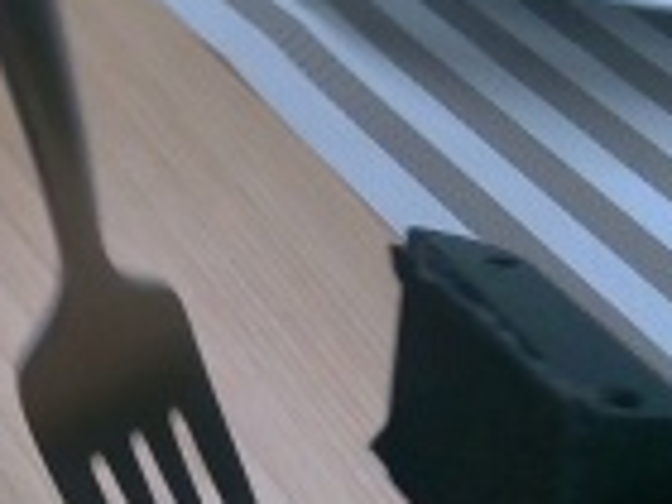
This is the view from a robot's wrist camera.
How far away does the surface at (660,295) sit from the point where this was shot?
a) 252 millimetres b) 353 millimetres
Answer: a
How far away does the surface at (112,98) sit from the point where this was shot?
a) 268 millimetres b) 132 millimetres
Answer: a
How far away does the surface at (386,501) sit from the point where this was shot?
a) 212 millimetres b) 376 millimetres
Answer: a
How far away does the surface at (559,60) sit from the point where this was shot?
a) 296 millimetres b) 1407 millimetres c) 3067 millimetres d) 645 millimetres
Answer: a
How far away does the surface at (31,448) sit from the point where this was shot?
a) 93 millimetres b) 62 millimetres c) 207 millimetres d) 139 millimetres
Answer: c
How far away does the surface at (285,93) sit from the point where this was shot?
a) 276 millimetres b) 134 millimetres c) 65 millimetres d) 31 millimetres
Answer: a
